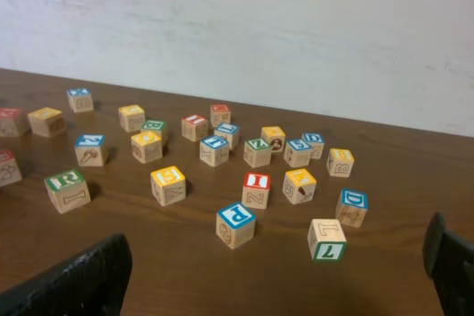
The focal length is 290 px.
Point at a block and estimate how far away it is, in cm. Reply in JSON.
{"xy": [235, 217], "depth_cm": 29.3}
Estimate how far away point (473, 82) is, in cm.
58.0
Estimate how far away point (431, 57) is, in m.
0.558
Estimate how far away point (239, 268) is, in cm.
27.8
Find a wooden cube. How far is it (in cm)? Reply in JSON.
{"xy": [327, 239], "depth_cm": 28.4}
